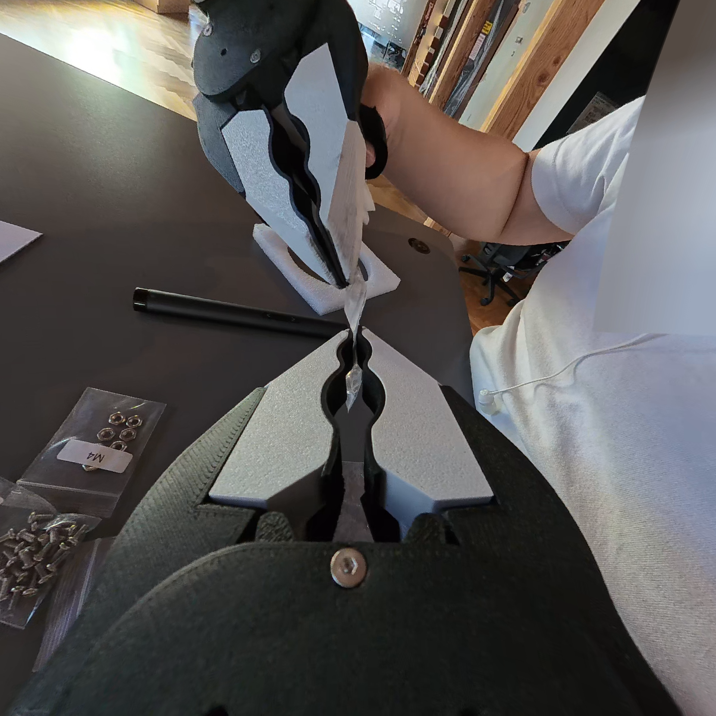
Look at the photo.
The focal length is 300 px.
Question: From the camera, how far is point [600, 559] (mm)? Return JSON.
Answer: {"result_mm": 164}

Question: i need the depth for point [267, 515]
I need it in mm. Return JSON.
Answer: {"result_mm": 61}

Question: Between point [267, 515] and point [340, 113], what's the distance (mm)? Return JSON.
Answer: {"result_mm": 147}

